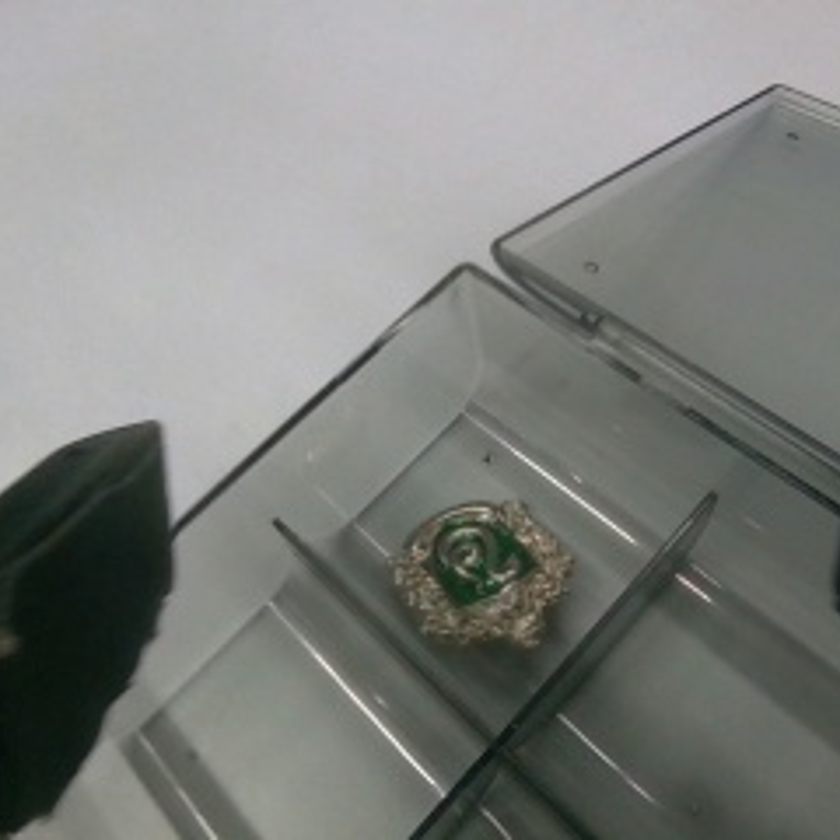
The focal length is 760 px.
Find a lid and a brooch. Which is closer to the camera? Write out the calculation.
Lid: at (810, 267), depth ≈ 18.8 cm
Brooch: at (481, 568), depth ≈ 15.0 cm
Comparison: 15.0 < 18.8
Answer: brooch
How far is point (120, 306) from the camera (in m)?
0.222
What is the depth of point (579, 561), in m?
0.161
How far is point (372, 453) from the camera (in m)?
0.173
